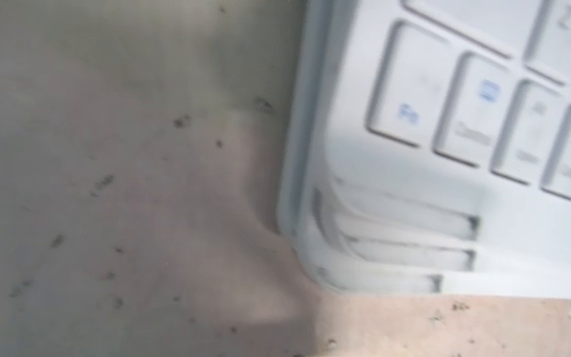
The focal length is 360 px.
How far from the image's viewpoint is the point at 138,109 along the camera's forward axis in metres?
0.077

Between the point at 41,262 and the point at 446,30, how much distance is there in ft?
0.319

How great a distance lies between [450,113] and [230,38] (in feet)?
0.164

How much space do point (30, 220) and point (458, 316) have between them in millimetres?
128

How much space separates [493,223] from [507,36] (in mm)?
39

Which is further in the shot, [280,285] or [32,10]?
[280,285]

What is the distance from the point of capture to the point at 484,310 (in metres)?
0.128

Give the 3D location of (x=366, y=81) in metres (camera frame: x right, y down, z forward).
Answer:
(0.015, -0.017, 0.073)

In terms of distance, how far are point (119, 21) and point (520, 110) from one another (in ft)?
0.294

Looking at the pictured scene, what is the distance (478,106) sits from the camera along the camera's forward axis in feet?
0.275

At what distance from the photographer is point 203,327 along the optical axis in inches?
3.51

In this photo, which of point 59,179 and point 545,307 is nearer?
point 59,179

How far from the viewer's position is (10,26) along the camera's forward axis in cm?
6.7

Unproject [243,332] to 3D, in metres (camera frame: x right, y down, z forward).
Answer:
(-0.012, 0.039, 0.094)

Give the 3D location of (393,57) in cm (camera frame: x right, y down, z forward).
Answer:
(2.0, -2.2, 7.4)

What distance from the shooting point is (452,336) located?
124mm

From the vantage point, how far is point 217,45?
0.267ft

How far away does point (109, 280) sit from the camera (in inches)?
3.13

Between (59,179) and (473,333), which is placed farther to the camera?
(473,333)

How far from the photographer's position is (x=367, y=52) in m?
0.072

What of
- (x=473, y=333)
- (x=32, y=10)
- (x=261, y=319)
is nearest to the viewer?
(x=32, y=10)

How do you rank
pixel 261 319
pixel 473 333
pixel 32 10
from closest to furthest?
1. pixel 32 10
2. pixel 261 319
3. pixel 473 333
